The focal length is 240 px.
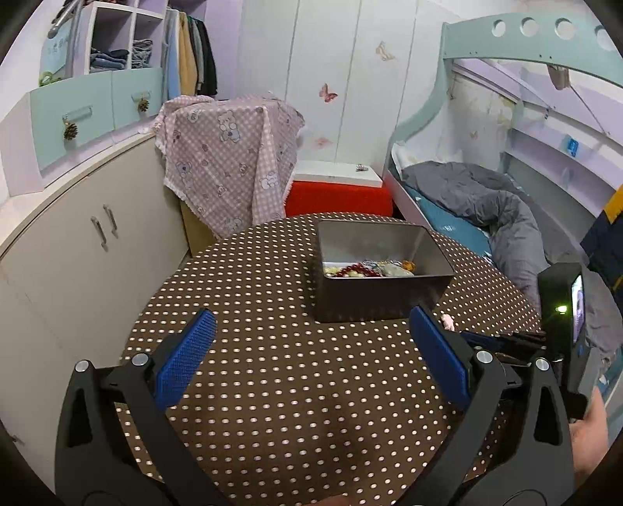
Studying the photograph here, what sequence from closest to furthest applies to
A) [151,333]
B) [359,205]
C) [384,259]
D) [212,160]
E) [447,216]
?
[151,333], [384,259], [212,160], [447,216], [359,205]

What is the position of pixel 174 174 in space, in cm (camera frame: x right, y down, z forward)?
(-60.3, -29.1, 89.7)

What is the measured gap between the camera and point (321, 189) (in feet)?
4.647

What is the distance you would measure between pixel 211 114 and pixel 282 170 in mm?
524

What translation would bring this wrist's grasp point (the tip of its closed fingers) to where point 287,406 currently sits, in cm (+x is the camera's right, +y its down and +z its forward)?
(-2.1, 10.3, 3.5)

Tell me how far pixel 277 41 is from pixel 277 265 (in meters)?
1.565

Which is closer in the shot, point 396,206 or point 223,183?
point 223,183

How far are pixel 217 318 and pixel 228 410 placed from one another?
0.099m

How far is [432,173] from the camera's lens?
4.324 feet

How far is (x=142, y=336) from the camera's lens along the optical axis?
191 millimetres

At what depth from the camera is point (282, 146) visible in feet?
3.979

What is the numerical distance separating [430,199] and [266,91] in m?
1.223

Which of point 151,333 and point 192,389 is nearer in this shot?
point 192,389

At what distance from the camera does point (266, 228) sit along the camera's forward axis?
36.9 cm

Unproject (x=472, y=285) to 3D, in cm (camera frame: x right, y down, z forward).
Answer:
(24.1, 6.7, 30.2)

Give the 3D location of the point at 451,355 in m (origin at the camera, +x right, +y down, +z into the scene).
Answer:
(0.050, 0.041, 0.069)

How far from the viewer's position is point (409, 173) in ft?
4.471

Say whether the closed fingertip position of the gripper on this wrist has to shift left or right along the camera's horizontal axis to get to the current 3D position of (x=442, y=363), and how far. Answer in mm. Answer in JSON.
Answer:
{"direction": "right", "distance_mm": 50}

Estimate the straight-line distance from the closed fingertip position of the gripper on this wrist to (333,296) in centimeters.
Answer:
8.9

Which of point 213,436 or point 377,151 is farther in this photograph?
point 377,151

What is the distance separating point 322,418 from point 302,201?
4.460 ft

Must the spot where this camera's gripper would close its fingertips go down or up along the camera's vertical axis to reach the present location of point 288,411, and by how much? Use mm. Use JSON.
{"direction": "down", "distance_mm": 105}

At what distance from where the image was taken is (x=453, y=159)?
1.642 meters

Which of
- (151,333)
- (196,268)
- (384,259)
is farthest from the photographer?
(384,259)

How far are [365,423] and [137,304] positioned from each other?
3.029ft

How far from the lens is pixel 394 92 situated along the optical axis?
136.8 centimetres

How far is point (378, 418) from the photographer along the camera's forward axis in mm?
160
